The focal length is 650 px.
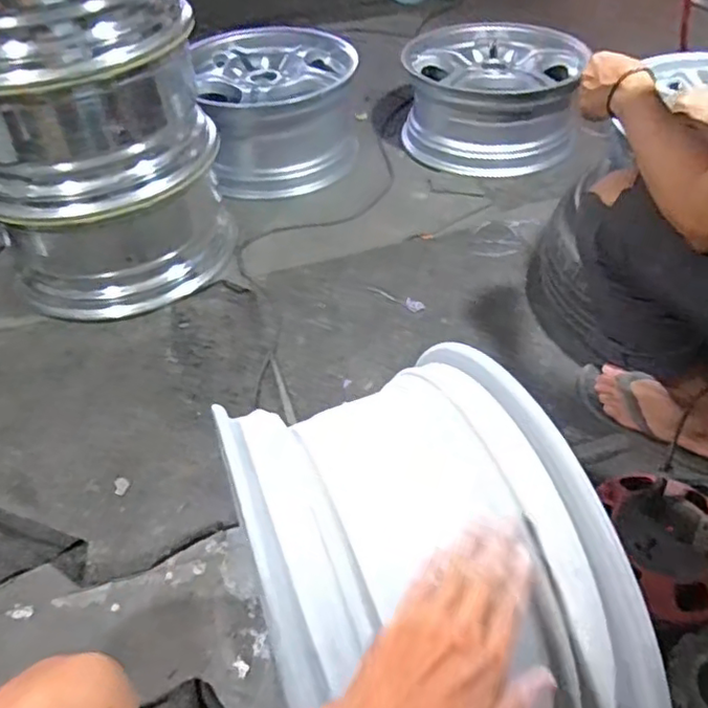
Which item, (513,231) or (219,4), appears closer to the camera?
(513,231)

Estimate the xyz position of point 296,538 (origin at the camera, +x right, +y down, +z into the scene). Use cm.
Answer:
(-3.7, 11.8, 41.9)

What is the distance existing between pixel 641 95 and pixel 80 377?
0.86m

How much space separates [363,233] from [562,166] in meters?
0.45

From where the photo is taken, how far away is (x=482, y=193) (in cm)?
135.7

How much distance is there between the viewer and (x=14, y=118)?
0.96 meters

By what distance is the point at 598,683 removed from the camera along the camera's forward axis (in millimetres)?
428

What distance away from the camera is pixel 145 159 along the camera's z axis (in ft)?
3.44

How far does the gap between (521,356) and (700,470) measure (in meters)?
0.31

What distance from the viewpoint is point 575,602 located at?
429mm

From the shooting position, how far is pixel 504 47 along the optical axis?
146.4 cm

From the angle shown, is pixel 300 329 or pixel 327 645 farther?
pixel 300 329

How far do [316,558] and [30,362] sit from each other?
814 millimetres

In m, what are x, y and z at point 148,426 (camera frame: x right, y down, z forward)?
(-0.315, 0.111, 1.001)

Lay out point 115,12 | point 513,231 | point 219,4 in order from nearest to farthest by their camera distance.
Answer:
point 115,12
point 513,231
point 219,4

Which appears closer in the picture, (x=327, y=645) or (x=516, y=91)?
(x=327, y=645)

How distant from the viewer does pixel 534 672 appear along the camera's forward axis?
0.44m

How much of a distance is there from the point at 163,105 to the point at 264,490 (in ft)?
2.58

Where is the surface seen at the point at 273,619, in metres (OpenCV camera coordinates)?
(-0.048, 0.158, 0.390)

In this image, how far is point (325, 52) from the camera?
1438 millimetres

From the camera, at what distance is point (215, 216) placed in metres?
1.25

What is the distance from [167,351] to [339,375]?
29.6 cm

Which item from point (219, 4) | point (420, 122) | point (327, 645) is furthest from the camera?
point (219, 4)
